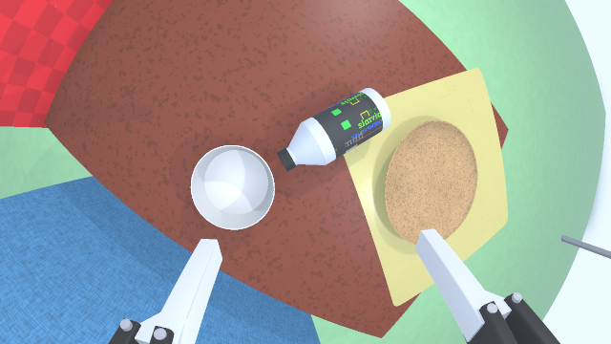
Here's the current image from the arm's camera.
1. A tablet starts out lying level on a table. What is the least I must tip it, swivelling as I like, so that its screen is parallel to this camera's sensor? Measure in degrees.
12°
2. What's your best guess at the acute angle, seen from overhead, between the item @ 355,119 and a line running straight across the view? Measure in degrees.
30°
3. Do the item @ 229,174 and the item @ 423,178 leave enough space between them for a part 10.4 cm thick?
Yes
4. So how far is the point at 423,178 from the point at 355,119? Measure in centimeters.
19.1 cm
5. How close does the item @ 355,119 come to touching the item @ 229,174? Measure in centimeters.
1.8 cm
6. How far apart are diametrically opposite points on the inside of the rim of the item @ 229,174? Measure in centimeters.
10.6 cm
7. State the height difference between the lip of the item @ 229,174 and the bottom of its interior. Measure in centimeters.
4.7 cm
